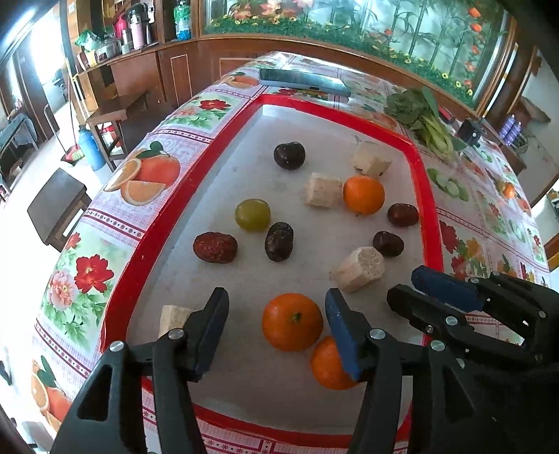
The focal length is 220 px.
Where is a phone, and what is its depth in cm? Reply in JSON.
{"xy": [270, 78], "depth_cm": 29.6}
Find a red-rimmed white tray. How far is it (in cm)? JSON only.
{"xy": [257, 388], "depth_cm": 10.5}
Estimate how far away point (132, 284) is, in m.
0.111
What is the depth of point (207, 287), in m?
0.133
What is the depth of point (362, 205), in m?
0.159
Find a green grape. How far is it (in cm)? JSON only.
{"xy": [253, 215], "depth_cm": 14.5}
